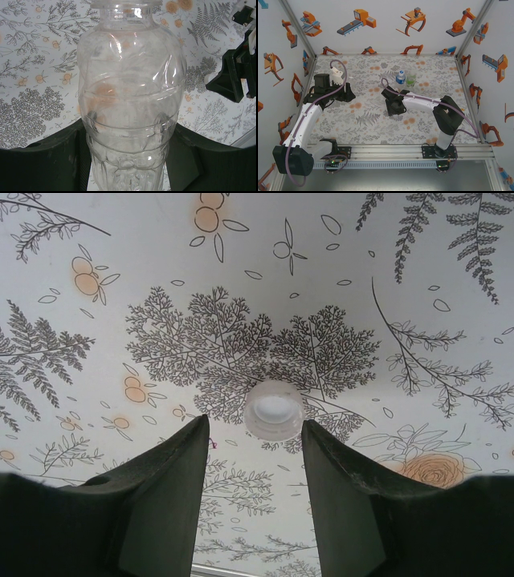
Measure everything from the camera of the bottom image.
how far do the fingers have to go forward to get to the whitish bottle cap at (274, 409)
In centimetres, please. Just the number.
1.4

